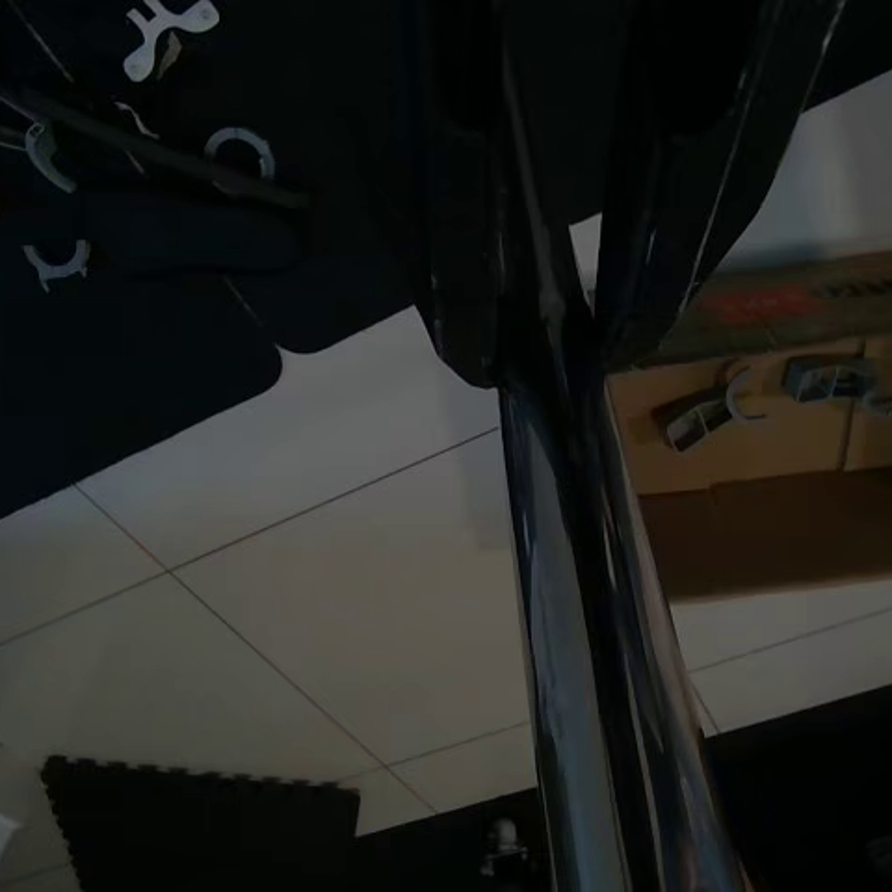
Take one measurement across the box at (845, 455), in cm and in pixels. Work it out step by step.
Real size ≈ 29.2 cm
Edge pixels: (822, 265), (860, 578)
Size in pixels = √((860 - 822)² + (578 - 265)²) = 315 px
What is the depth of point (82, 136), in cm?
58.4
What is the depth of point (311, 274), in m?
0.67
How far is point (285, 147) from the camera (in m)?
0.60
